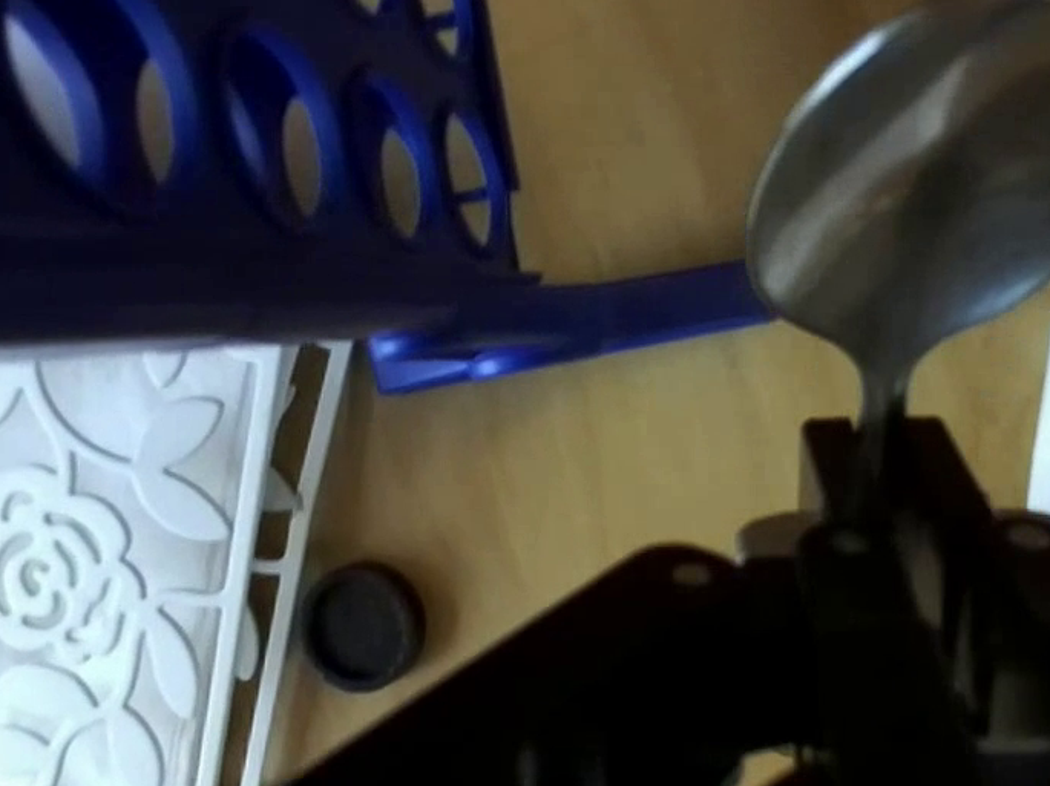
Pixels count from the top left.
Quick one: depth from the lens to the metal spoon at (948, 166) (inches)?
5.3 inches.
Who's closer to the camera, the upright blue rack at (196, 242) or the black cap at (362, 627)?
The upright blue rack.
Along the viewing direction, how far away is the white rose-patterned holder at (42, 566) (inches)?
10.4 inches.
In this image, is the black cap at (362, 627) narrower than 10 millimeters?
No.
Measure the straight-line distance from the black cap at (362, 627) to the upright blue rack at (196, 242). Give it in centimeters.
18.1 centimeters.
